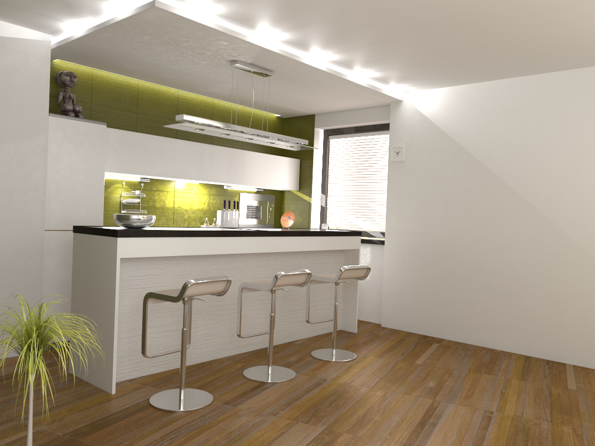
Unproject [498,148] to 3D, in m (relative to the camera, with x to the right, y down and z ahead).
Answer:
(2.06, -0.76, 5.26)

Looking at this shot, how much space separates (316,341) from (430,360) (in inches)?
45.7

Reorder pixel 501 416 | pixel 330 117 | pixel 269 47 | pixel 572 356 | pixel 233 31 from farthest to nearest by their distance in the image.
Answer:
pixel 330 117
pixel 572 356
pixel 269 47
pixel 233 31
pixel 501 416

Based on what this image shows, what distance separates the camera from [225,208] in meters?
6.62

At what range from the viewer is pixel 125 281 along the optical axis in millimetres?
3814

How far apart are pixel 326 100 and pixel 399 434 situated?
13.5 feet

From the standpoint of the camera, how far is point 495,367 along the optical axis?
4574mm

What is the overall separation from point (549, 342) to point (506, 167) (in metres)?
1.75

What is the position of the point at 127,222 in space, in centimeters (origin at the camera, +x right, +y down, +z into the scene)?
(-127, 0, 385)

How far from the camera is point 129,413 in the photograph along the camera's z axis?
3220 mm

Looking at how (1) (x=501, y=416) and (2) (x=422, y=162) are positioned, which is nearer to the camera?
(1) (x=501, y=416)

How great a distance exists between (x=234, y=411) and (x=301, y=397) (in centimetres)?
53

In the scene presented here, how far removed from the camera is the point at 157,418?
3.17 m

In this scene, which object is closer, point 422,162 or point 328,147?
point 422,162

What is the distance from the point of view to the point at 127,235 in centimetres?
358

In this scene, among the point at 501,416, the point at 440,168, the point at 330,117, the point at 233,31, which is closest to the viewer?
the point at 501,416

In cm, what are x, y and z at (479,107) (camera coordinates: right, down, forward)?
(191, -121, 540)

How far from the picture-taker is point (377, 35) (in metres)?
4.13

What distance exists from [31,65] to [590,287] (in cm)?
528

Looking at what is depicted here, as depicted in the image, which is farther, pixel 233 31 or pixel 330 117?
pixel 330 117

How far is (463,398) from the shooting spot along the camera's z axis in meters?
3.74

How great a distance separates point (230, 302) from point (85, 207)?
1.61m

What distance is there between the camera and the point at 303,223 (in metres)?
7.12
